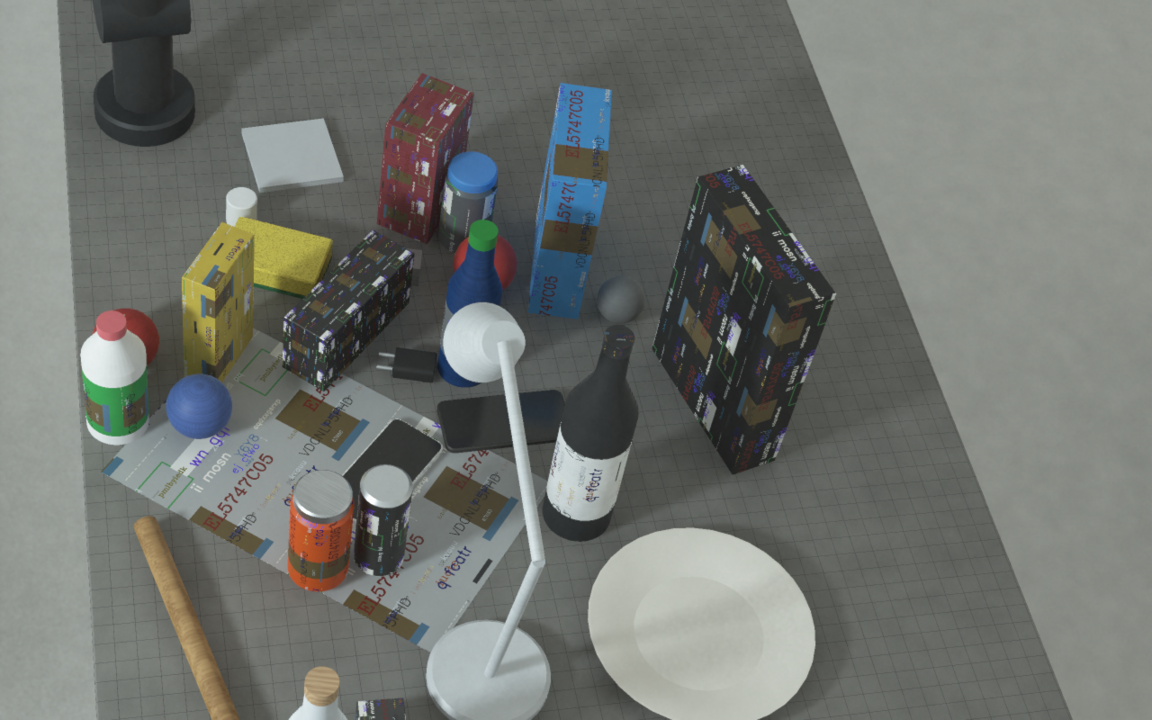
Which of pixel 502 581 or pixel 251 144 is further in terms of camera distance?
pixel 251 144

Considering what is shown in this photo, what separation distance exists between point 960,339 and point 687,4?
3.449 ft

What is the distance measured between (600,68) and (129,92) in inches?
24.60

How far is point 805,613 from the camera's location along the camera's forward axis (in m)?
2.05

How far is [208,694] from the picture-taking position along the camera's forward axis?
6.198 ft

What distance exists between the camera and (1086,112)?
391.4 cm

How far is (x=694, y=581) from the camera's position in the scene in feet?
6.81

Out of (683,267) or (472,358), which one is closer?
(472,358)

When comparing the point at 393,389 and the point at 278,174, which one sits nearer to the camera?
the point at 393,389

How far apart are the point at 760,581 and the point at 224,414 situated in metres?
0.60

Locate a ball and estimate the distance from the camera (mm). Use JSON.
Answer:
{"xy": [199, 406], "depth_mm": 2056}

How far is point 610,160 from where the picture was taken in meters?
2.47

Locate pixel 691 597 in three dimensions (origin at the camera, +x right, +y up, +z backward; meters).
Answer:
(0.123, -0.252, -2.062)

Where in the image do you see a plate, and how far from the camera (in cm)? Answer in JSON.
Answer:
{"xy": [701, 626], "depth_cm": 204.0}

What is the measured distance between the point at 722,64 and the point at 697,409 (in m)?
0.61

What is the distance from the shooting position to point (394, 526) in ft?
6.42

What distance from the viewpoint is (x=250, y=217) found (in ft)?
7.52

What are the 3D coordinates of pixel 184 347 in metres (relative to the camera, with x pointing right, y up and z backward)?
(-0.426, 0.013, -2.109)

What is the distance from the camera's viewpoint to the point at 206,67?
247.4 centimetres
